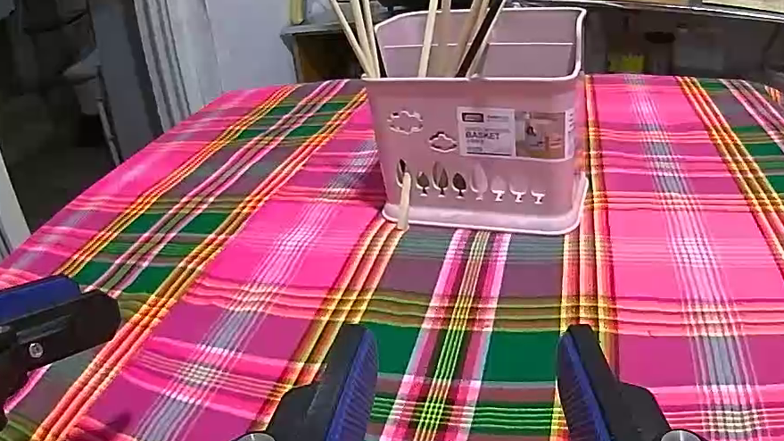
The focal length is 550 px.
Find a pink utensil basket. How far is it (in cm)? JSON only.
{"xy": [489, 146], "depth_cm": 36.1}
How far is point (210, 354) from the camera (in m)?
0.288
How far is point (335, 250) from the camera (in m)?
0.375
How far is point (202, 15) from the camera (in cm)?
119.5
